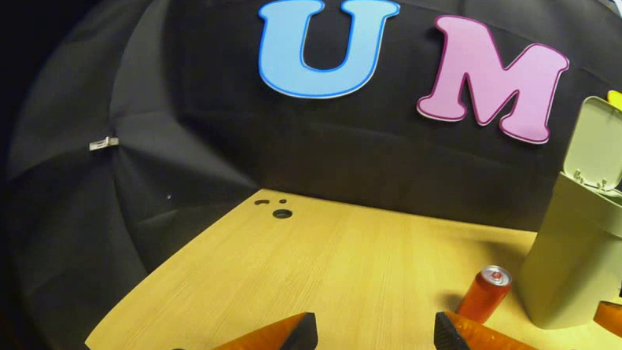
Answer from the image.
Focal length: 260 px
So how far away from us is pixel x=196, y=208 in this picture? 75.5 centimeters
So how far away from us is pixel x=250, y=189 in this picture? 79.4 centimeters
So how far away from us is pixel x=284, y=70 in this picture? 55.8 centimeters
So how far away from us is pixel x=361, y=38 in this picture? 48.8 centimeters
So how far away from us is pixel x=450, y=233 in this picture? 59.8 centimeters
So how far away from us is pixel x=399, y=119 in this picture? 55.3 centimeters
